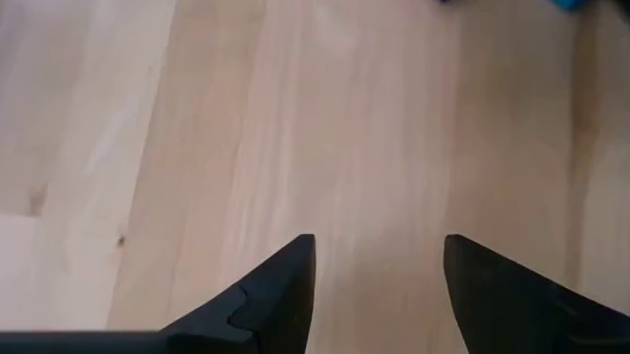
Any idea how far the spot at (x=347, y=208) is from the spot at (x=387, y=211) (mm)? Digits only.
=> 17
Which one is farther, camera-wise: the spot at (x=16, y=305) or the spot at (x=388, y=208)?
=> spot at (x=16, y=305)
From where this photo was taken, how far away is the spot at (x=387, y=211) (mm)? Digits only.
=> 159
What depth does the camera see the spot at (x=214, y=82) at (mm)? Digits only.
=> 189
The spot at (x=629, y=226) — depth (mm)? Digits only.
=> 139
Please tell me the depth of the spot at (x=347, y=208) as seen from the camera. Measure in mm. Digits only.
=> 163
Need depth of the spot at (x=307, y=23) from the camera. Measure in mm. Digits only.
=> 186
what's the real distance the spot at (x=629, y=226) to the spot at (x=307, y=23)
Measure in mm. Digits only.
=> 161
